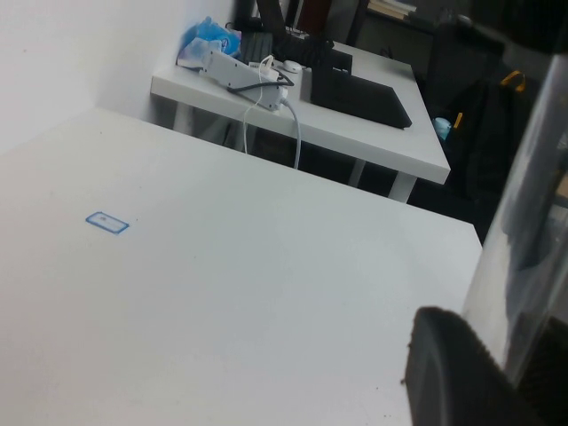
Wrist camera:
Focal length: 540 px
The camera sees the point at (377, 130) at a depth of 952 millimetres.
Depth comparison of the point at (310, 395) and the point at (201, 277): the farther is the point at (201, 277).
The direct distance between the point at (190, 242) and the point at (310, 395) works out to 184 millimetres.
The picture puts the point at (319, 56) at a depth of 1271 millimetres.
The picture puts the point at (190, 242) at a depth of 495 millimetres.
